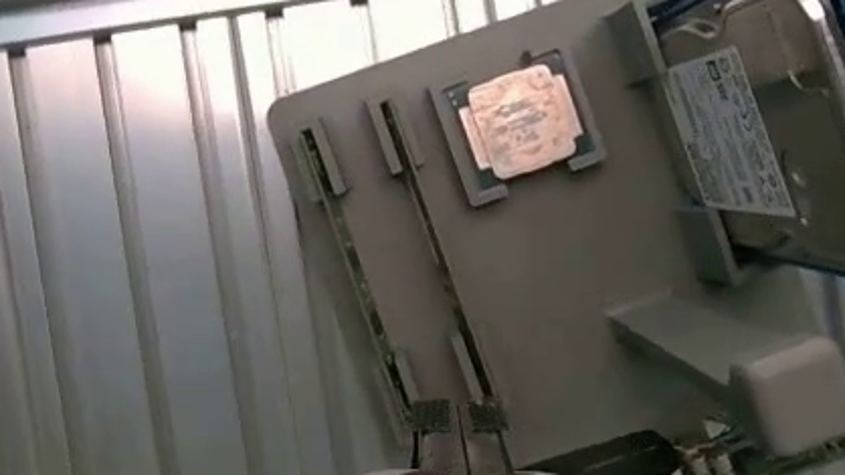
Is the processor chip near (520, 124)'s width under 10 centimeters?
yes
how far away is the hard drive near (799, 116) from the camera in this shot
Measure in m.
around 0.246 meters
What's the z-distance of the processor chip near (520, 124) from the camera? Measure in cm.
around 35.0 centimeters
